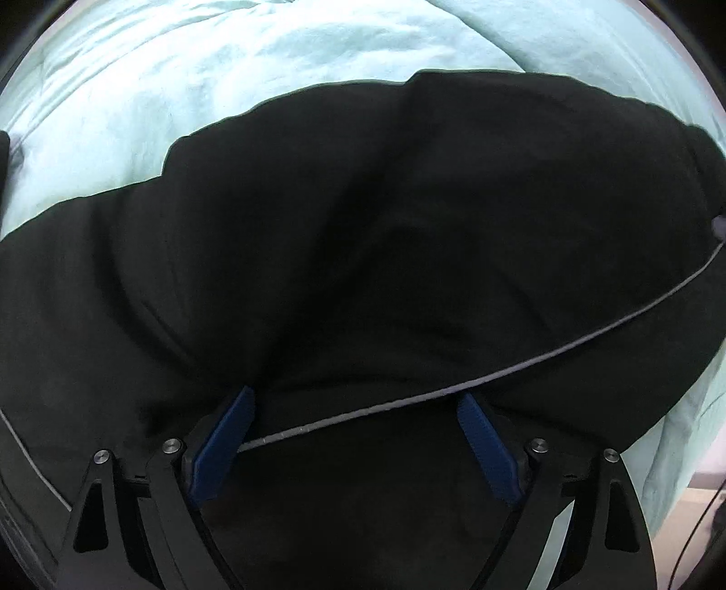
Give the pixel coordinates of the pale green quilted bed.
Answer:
(181, 91)

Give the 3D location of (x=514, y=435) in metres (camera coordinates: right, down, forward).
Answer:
(0.052, 0.041, 0.075)

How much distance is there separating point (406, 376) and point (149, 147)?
188mm

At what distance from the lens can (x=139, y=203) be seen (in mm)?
101

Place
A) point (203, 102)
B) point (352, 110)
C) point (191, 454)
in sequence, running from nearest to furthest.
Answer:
point (191, 454) < point (352, 110) < point (203, 102)

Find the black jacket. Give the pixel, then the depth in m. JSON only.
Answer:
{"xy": [363, 236], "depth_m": 0.099}

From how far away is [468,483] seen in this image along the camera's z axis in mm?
99

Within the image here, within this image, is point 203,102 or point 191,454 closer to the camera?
point 191,454

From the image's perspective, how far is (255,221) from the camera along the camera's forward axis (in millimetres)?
94

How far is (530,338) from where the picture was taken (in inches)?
3.97

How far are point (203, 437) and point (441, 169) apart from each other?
128 millimetres

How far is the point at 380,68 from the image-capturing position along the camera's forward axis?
0.124 m

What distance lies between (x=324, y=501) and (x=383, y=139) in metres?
0.146

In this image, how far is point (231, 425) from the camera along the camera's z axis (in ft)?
0.287

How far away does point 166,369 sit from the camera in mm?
98

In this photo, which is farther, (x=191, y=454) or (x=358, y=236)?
(x=358, y=236)

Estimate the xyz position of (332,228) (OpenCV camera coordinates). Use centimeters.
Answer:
(-0.9, -2.8, 9.7)

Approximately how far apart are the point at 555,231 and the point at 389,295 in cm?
8.1

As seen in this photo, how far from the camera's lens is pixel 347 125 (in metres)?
0.090
